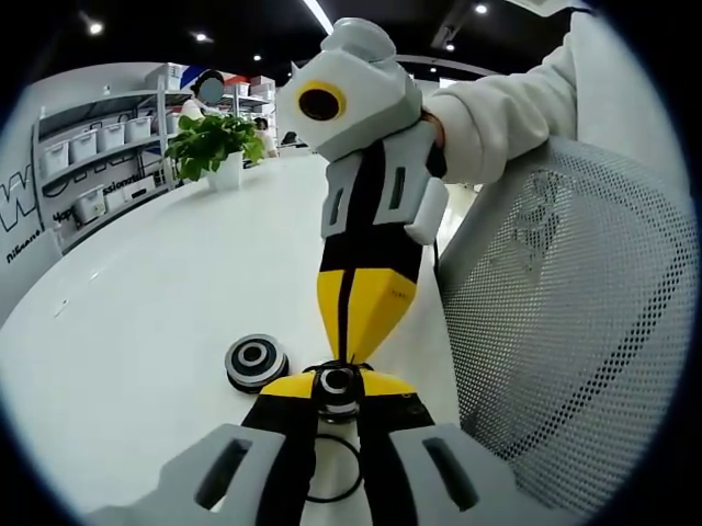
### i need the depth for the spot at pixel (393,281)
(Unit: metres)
Around 0.100 m.

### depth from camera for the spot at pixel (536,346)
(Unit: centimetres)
Around 11.4 cm.

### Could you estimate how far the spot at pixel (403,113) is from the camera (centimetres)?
Around 10.3 cm.

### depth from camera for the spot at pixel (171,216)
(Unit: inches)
Around 19.9 in.

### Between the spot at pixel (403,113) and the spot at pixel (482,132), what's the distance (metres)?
Around 0.095 m.

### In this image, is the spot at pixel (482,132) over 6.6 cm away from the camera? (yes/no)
Yes.

